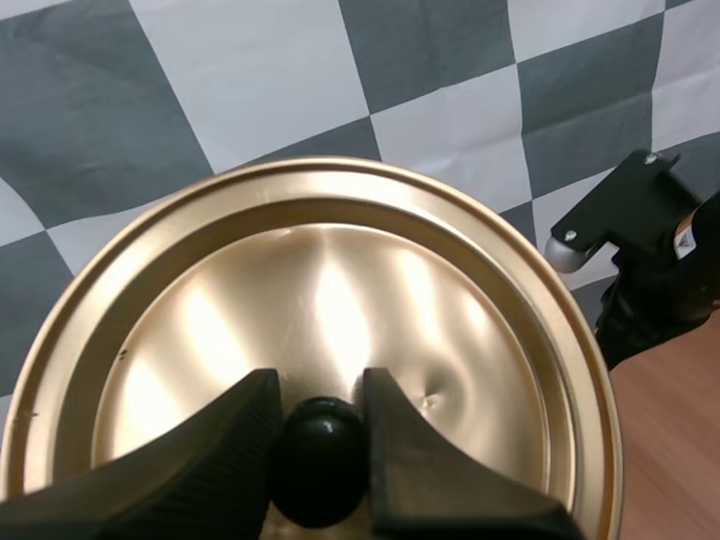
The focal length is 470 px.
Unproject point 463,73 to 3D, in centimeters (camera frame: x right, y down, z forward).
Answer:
(10.2, -19.3, 45.5)

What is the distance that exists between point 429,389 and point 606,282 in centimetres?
57.2

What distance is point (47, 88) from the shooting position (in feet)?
1.21

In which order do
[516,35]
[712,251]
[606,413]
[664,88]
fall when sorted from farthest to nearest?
[664,88], [516,35], [712,251], [606,413]

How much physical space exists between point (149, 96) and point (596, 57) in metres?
0.43

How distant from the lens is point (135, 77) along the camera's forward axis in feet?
1.26

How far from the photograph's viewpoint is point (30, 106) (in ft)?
1.22

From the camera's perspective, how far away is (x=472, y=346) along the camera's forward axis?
0.482ft

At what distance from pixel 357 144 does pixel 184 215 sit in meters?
0.34

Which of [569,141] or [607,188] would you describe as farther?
[569,141]

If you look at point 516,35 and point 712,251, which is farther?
point 516,35

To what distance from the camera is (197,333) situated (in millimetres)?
147

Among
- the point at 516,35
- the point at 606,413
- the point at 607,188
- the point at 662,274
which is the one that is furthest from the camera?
the point at 516,35

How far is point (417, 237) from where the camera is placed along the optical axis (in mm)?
149

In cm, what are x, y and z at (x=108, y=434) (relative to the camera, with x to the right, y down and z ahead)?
(-7.5, 5.0, 14.1)

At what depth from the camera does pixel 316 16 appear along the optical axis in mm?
401

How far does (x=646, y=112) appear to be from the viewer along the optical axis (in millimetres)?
515

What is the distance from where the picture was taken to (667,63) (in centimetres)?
48.7

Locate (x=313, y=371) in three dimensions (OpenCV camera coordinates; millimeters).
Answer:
(-14, 31, 143)

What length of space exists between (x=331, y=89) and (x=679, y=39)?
0.37 meters

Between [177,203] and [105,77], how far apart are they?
0.31m

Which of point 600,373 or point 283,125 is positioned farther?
point 283,125

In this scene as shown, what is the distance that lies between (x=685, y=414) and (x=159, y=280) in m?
0.61
